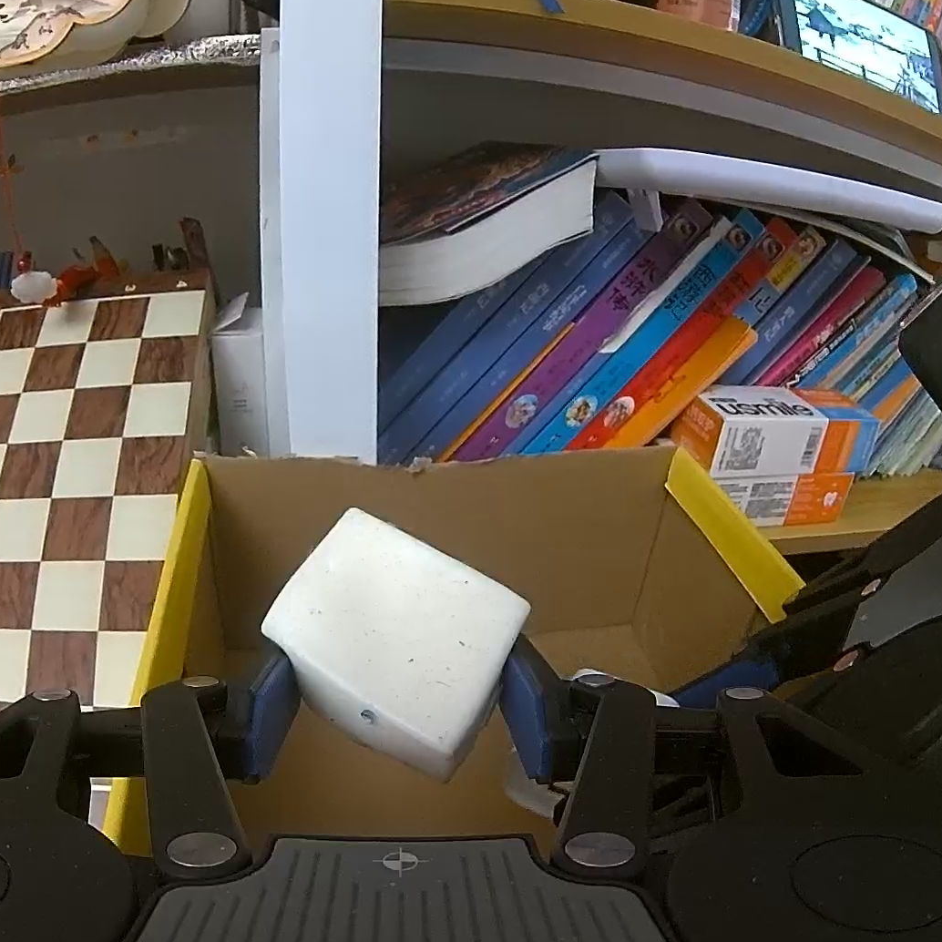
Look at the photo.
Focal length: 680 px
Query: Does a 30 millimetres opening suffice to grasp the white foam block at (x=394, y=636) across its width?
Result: No.
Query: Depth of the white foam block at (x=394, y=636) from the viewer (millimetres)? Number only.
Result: 138
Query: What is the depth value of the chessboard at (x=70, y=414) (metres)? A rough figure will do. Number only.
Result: 0.30
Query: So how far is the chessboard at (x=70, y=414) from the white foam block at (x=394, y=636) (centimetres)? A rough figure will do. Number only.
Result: 24
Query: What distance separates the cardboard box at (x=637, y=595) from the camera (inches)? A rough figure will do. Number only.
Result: 14
